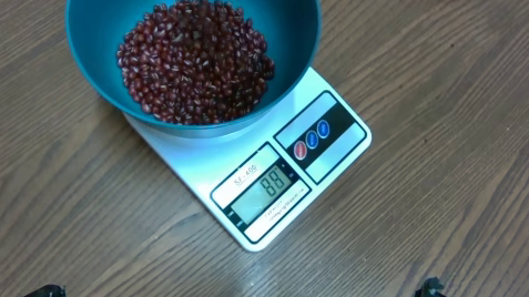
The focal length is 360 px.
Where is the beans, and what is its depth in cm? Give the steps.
Pixel: (194, 61)
Endpoints: (125, 85), (264, 39)
Apparent span = sqrt((264 - 125)^2 + (85 - 39)^2) = 146 px
True span ≈ 11.9 cm
Depth = focal length * true span / apparent span = 360 * 11.9 / 146 = 29.3 cm
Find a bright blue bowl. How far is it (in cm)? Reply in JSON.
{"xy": [302, 29], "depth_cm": 26.2}
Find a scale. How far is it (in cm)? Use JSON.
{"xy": [266, 184], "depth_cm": 29.7}
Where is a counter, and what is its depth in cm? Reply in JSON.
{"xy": [57, 234], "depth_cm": 29.4}
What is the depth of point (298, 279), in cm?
29.8
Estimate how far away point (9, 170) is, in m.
0.304
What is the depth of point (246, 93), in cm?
28.6
